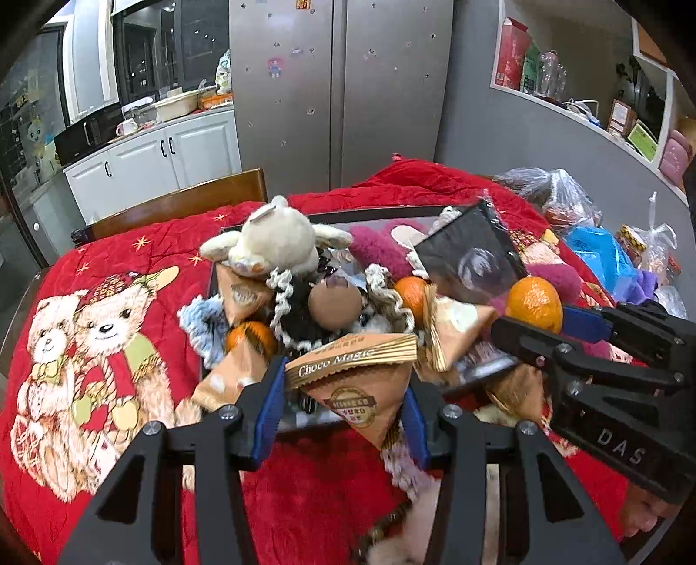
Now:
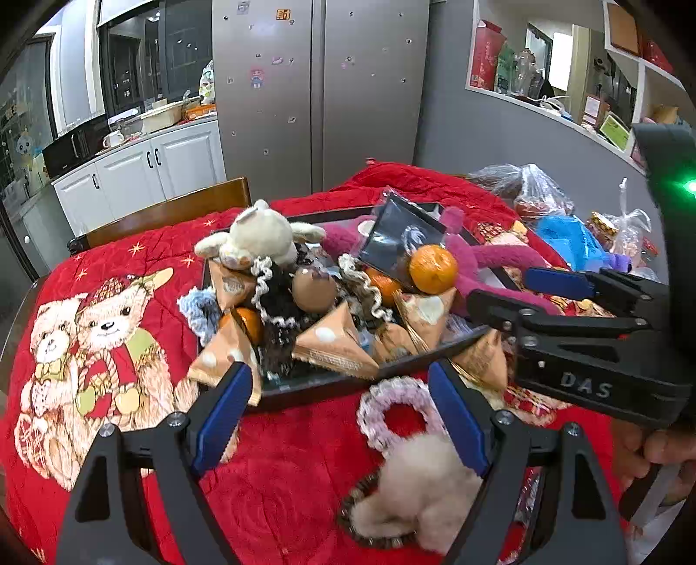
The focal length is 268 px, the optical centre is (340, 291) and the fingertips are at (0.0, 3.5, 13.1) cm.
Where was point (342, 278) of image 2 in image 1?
[369, 294]
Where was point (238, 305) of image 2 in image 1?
[249, 317]
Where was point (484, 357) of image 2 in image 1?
[522, 388]
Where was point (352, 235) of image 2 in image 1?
[383, 240]
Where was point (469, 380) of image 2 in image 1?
[502, 410]
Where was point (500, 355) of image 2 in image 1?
[538, 386]
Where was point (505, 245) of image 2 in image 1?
[546, 263]
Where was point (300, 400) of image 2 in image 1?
[318, 432]
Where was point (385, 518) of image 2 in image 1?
[404, 559]
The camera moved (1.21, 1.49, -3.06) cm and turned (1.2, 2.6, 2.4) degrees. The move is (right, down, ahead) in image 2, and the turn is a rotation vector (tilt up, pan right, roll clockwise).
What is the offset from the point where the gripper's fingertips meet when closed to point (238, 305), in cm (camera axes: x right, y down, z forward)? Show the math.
Match in image 1: (249, 317)
Lens distortion: small
With the camera's turn undone = (249, 317) rotated by (-1.2, -2.6, -2.4) degrees = (236, 327)
Shift in y = 327 − 305 = 22 px
Pixels from centre = 327 − 291 = 36 px
Depth = (focal length × move down − pixels from centre × move ahead) ÷ shift = (268 × 1.49 − 36 × (-3.06)) ÷ 22 = (399.32 − (-110.16)) ÷ 22 = 509.48 ÷ 22 = 23.2 cm
Right of the camera ≈ -9.3 cm
Down from the camera ≈ 1.3 cm
Offset = (right, down, depth) − fingertips = (-9.3, 1.3, 23.2) − (0.0, 3.5, 13.1) = (-9.3, -2.2, 10.1) cm
Would closing now pinch that exact spot? no
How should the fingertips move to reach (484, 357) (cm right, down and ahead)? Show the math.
Match in image 1: (522, 388)
Lens distortion: too large to triangulate
Depth by eye ≈ 18.7 cm
Right of the camera ≈ 11.5 cm
Down from the camera ≈ 5.3 cm
Offset = (right, down, depth) − fingertips = (11.5, 5.3, 18.7) − (0.0, 3.5, 13.1) = (11.5, 1.8, 5.6) cm
Would closing now pinch that exact spot? no
